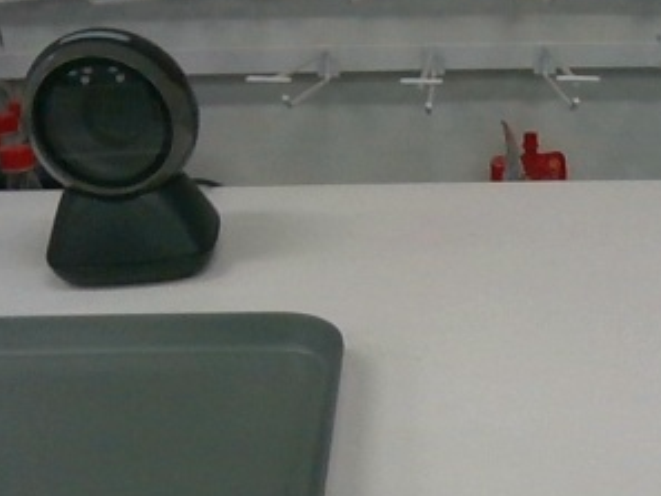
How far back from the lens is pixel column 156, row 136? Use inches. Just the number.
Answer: 21
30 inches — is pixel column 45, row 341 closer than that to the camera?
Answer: yes
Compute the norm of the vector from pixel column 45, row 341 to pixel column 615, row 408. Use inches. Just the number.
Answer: 11
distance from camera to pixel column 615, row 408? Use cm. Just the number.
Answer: 39
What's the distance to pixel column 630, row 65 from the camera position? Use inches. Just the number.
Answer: 43
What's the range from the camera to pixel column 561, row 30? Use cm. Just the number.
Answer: 110
